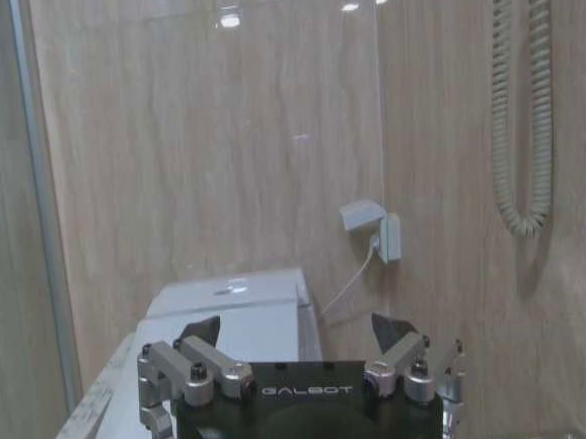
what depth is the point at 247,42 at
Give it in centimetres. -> The point at 247,42 sits about 97.3 centimetres away.
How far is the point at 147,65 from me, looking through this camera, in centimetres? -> I'd estimate 99.0 centimetres.
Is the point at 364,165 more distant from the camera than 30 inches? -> Yes.
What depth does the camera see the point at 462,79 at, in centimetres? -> Somewhere near 56.8 centimetres.
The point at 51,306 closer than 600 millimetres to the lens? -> No.
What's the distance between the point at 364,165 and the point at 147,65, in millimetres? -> Straight line: 696 millimetres.
